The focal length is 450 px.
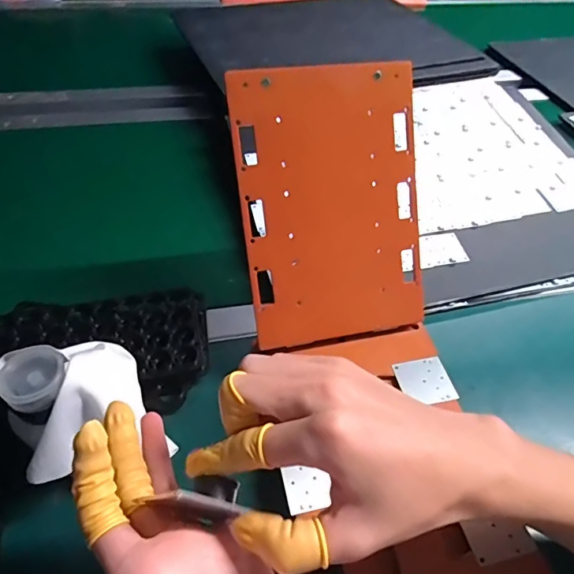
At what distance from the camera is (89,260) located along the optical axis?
0.79 meters

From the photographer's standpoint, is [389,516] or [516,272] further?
[516,272]

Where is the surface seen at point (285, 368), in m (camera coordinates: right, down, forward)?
(-0.001, 0.042, 0.234)

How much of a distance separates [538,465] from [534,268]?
1.155ft

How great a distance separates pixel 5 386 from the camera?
0.984 feet

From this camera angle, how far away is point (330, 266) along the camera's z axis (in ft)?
1.34

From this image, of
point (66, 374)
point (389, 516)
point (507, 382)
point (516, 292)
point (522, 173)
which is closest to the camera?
point (389, 516)

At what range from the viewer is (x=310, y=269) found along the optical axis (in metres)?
0.40

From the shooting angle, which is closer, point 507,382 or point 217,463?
point 217,463

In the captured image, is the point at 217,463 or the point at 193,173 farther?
the point at 193,173

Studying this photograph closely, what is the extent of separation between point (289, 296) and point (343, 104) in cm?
17.0

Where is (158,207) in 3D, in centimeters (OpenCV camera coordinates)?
(-22.2, -13.6, 77.6)

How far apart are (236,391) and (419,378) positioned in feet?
0.79

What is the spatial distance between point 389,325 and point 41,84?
1.04 meters

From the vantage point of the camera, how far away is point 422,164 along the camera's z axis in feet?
1.98

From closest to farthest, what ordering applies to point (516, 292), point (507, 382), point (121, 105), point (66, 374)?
point (66, 374), point (507, 382), point (516, 292), point (121, 105)

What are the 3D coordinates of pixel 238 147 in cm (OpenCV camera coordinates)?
(-3.9, -11.3, 36.3)

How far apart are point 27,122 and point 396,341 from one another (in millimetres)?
655

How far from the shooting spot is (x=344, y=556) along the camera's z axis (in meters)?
0.20

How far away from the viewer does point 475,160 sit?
0.62 meters

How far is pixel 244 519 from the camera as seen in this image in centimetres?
20.8

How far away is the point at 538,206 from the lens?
0.59 metres

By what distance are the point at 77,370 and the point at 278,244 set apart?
0.18 meters
